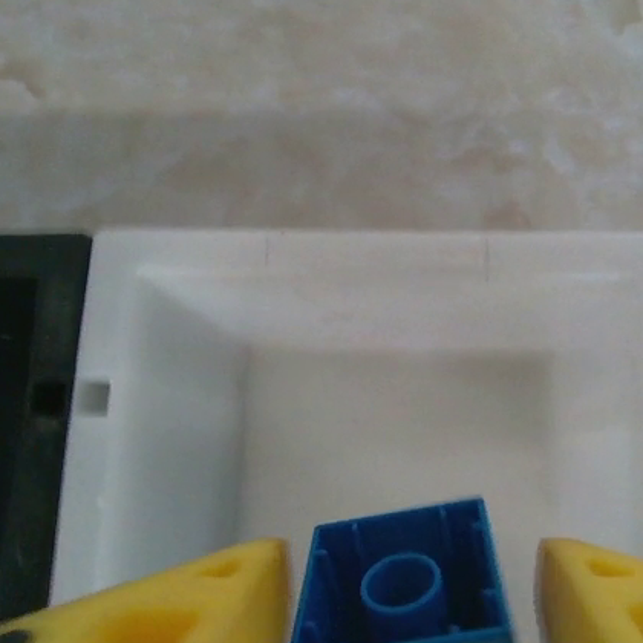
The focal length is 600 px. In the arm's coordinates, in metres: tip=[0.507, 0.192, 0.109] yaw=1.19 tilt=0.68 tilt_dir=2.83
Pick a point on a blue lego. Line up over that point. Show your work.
Blue lego: pixel (401, 622)
Where the gripper would land: (418, 557)
Offset right in the picture ≈ -0.003 m
Offset up in the picture ≈ -0.009 m
Picture right, in the arm's axes = (cos(yaw), sin(yaw)) = (cos(1.19), sin(1.19)) = (0.372, 0.928)
Picture up, in the arm's axes = (-sin(yaw), cos(yaw)) = (-0.928, 0.372)
Move = offset right × picture right + offset up × picture up = -0.003 × (0.372, 0.928) + (-0.009) × (-0.928, 0.372) = (0.007, -0.006) m
New position = tip + move = (0.507, 0.192) + (0.007, -0.006) = (0.514, 0.186) m
Length of the move = √(0.007² + (-0.006)²) = 0.009 m
Lined up before the move (within 0.02 m)? 0.009 < 0.02, so yes
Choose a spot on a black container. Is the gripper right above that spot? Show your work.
Black container: pixel (0, 296)
Where the gripper would land: (418, 557)
Offset right in the picture ≈ -0.094 m
Offset up in the picture ≈ 0.055 m
Picture right, in the arm's axes = (cos(yaw), sin(yaw)) = (cos(1.19), sin(1.19)) = (0.372, 0.928)
Picture up, in the arm's axes = (-sin(yaw), cos(yaw)) = (-0.928, 0.372)
Move = offset right × picture right + offset up × picture up = -0.094 × (0.372, 0.928) + 0.055 × (-0.928, 0.372) = (-0.086, -0.067) m
New position = tip + move = (0.507, 0.192) + (-0.086, -0.067) = (0.421, 0.125) m
Length of the move = √((-0.086)² + (-0.067)²) = 0.109 m
Lined up (within 0.02 m)? 0.109 ≥ 0.02, so no
